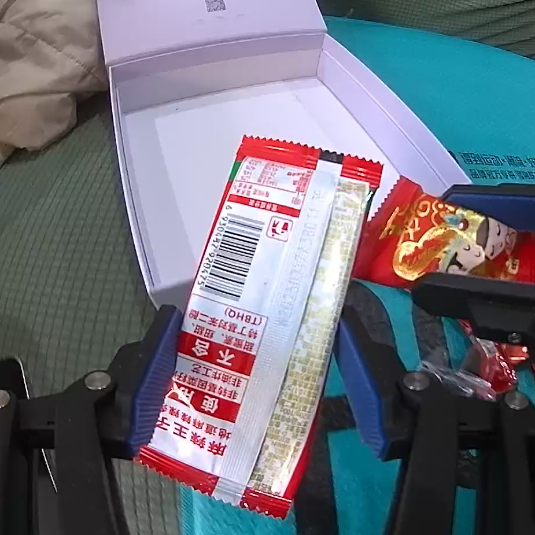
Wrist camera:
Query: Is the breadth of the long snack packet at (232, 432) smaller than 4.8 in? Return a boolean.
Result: True
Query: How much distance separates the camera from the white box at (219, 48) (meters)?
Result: I'd estimate 0.303 m.
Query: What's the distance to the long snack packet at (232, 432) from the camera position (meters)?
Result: Looks like 0.099 m.
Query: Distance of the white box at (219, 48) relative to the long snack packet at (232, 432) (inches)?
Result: Just about 12.0 in.
